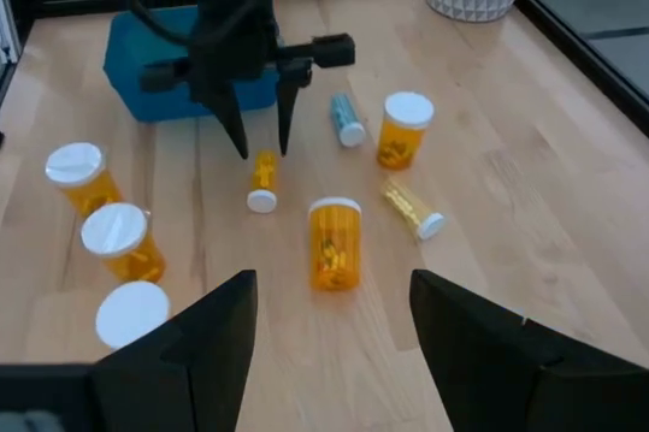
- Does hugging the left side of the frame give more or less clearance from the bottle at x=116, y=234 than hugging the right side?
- less
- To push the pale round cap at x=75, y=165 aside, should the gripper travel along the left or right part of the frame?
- left
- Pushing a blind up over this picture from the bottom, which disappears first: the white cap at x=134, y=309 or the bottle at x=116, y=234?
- the white cap
